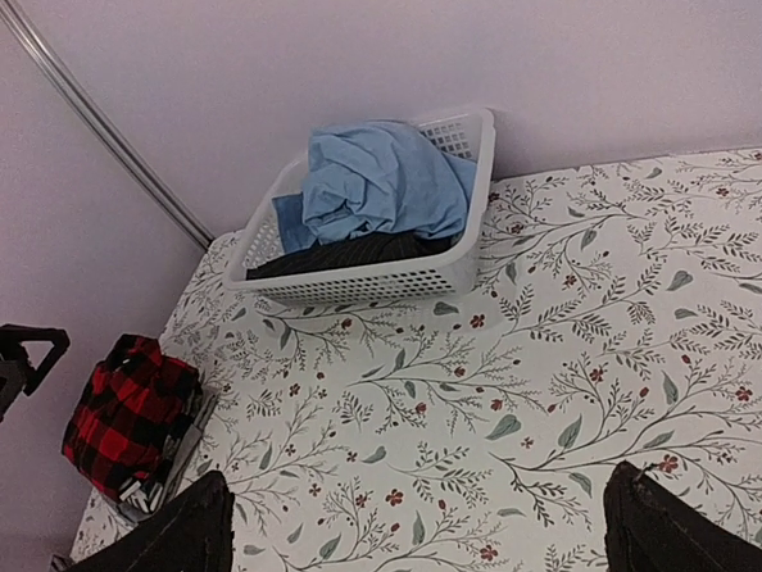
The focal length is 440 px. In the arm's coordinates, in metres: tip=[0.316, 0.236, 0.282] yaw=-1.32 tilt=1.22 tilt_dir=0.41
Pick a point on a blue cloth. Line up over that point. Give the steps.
Blue cloth: at (380, 178)
Going straight down, the gripper lands at: (562, 557)
Offset right in the picture ≈ -0.112 m
Offset up in the picture ≈ 0.404 m
Picture right, in the arm's axes = (cos(yaw), sin(yaw)) = (cos(-1.32), sin(-1.32)) = (0.248, -0.969)
Picture up, in the arm's axes = (-sin(yaw), cos(yaw)) = (0.969, 0.248)
Move = offset right × picture right + offset up × picture up = -0.112 × (0.248, -0.969) + 0.404 × (0.969, 0.248) = (0.364, 0.209) m
New position = tip + move = (0.316, 0.236) + (0.364, 0.209) = (0.680, 0.445) m
Distance to move = √(0.364² + 0.209²) = 0.420 m
Lined up before the move (within 0.02 m)? 0.420 ≥ 0.02, so no
